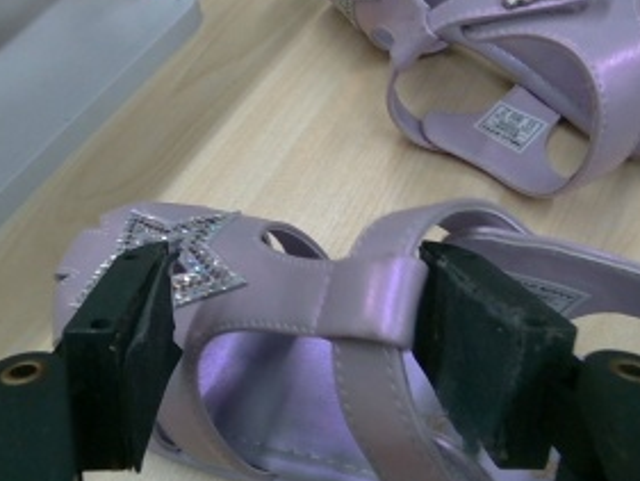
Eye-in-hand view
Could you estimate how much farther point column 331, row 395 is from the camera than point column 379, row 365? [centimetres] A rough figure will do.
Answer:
7 centimetres
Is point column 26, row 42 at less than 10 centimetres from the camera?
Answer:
No
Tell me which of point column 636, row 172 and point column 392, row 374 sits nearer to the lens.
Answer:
Point column 392, row 374
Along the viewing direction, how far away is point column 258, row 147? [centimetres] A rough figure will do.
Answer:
21 centimetres
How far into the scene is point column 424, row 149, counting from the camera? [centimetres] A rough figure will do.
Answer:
20 centimetres
